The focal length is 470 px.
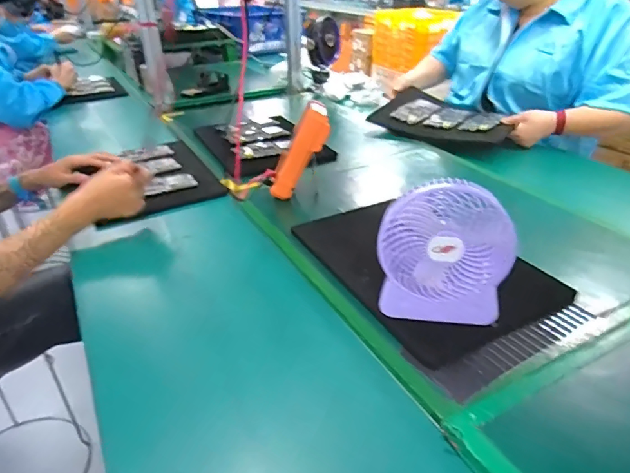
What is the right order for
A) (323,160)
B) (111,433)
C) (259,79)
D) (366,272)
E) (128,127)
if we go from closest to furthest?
(111,433) < (366,272) < (323,160) < (128,127) < (259,79)

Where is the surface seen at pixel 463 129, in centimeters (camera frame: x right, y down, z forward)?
(35.2, -25.2, 110.3)

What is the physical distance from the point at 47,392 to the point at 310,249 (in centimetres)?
106.1

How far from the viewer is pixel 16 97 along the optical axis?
54.57 inches

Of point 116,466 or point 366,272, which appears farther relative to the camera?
point 366,272

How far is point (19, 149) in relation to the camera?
1.464 meters

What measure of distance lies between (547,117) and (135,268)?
0.926 meters

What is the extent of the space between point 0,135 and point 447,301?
1520 mm

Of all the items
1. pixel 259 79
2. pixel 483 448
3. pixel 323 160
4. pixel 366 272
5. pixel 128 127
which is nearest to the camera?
pixel 483 448

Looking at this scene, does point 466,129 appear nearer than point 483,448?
No

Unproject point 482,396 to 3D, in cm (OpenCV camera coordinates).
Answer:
(17.1, 16.4, 47.6)

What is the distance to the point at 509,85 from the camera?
46.59 inches

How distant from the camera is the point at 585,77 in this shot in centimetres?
108.6

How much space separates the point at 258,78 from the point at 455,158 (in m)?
1.146

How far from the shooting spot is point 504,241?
489mm

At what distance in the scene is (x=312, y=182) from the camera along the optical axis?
89.4 cm

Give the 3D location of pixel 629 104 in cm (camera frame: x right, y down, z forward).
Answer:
(70.6, -29.8, 104.7)

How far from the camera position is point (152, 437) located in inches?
19.77

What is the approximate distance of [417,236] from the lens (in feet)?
1.683

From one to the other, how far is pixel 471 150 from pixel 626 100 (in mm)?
342

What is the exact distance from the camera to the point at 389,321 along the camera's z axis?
55.8 cm

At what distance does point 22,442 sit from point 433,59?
1585 millimetres

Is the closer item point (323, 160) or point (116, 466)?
point (116, 466)
